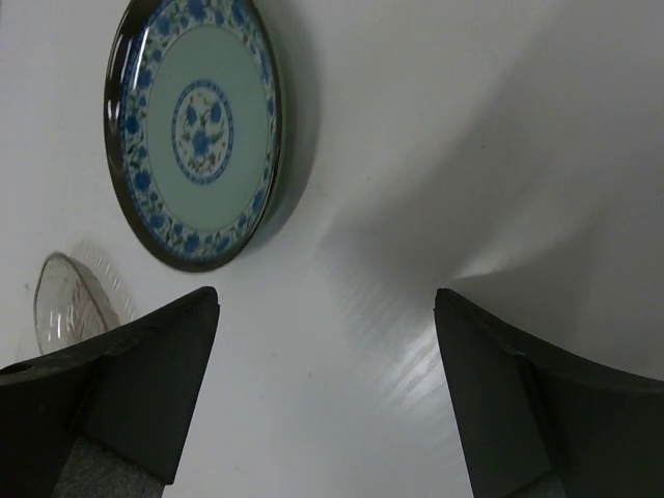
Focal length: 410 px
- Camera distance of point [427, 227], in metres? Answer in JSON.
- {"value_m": 0.149}
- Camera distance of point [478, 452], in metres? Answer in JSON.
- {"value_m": 0.103}
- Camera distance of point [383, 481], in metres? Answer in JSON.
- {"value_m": 0.176}
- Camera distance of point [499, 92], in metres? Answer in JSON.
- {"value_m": 0.129}
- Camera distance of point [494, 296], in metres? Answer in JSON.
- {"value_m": 0.138}
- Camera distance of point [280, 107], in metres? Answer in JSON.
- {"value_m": 0.171}
